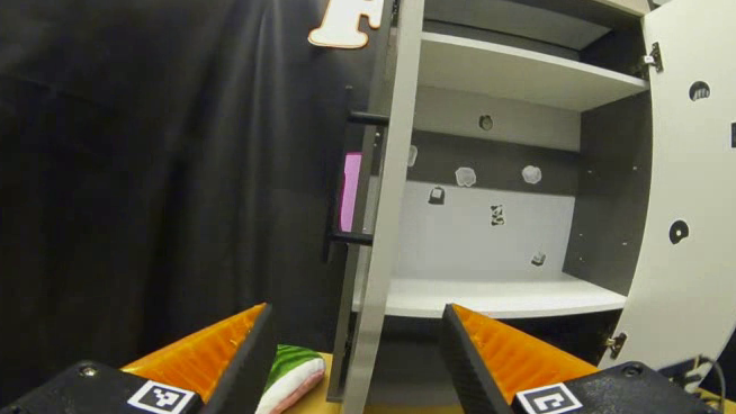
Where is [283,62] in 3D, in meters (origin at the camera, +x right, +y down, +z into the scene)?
(-0.247, -0.464, 0.930)

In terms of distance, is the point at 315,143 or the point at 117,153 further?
the point at 315,143

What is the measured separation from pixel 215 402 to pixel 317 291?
2.840ft

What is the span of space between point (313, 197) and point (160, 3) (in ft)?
2.086

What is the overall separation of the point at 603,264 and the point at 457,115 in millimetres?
501

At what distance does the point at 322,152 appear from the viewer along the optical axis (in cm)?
93.5

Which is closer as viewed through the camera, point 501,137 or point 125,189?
point 125,189

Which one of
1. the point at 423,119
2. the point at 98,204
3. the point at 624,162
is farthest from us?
the point at 423,119

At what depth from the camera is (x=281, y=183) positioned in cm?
93.4

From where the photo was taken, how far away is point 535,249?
2.666ft

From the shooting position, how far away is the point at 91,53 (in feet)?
1.195

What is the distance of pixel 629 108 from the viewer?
22.43 inches

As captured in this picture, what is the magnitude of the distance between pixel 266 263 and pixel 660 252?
88.2cm

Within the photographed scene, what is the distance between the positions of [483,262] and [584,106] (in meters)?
0.486

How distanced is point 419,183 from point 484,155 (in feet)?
0.556

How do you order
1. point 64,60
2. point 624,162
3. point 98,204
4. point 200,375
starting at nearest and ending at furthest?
1. point 200,375
2. point 64,60
3. point 98,204
4. point 624,162

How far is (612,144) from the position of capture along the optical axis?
2.100 feet

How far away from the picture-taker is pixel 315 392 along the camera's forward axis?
700mm

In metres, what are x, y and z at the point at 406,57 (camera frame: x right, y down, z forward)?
(0.025, -0.104, 0.203)

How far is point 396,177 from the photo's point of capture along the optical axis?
211 millimetres

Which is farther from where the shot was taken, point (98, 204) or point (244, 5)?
point (244, 5)

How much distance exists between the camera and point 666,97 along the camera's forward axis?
0.442m

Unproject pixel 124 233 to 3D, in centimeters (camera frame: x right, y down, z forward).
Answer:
(-40.6, 6.9, 50.6)
